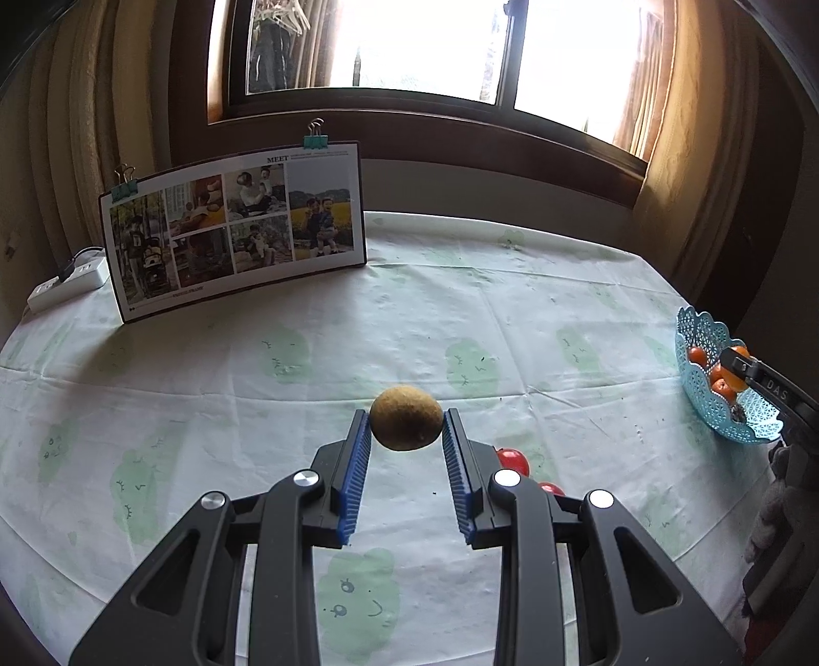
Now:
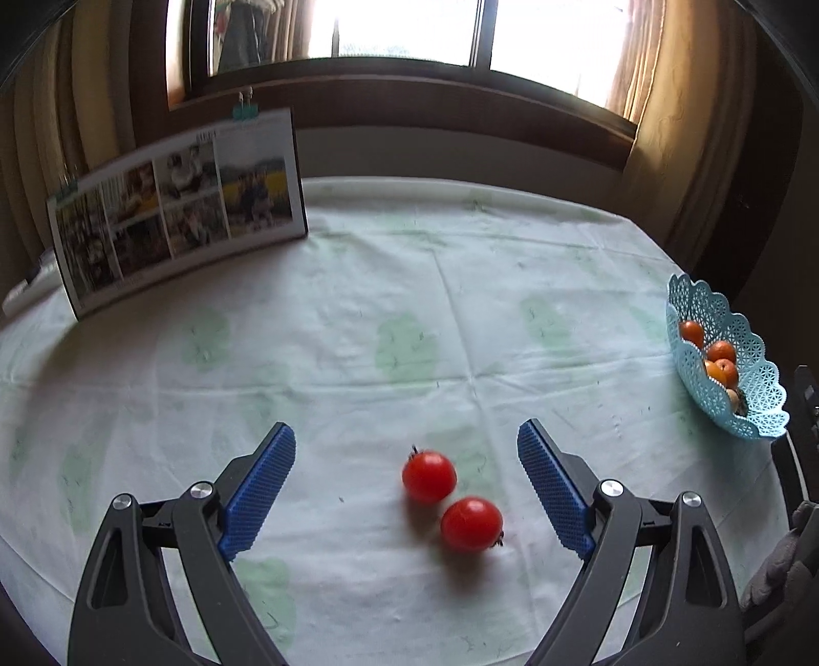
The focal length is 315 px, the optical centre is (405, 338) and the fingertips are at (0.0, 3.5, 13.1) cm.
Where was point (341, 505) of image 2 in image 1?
[435, 498]
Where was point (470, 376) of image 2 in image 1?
[525, 393]
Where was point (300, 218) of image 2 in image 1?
[360, 247]
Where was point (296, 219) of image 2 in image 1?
[356, 248]
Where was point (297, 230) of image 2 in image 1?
[357, 258]
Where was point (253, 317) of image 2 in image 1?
[329, 336]
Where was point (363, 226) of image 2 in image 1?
[415, 259]
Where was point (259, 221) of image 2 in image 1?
[323, 246]
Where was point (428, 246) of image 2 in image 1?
[476, 281]
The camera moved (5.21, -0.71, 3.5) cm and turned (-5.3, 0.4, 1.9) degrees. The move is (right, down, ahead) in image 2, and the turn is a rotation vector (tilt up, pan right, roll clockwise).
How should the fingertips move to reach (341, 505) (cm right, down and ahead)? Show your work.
Same point in image 1: (435, 498)
Lens distortion: too large to triangulate
Depth: about 14.2 cm
Right of the camera: about -3.3 cm
Down from the camera: about 8.5 cm
From the fingertips = (right, down, depth) - fingertips = (-3.3, 8.5, 14.2) - (0.0, 3.5, 13.1) = (-3.3, 5.0, 1.1) cm
If I closed now, would that point be between the fingertips? no
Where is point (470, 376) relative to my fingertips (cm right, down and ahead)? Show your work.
Same point in image 1: (525, 393)
Lens distortion: too large to triangulate
Depth: about 20.6 cm
Right of the camera = (x - centre x) * depth / focal length = (470 - 405) * 20.6 / 315 = 4.3 cm
Down from the camera = (y - centre y) * depth / focal length = (376 - 338) * 20.6 / 315 = 2.5 cm
From the fingertips = (right, down, depth) - fingertips = (4.3, 2.5, 20.6) - (0.0, 3.5, 13.1) = (4.3, -1.0, 7.5) cm
If I closed now, would that point be between the fingertips? no
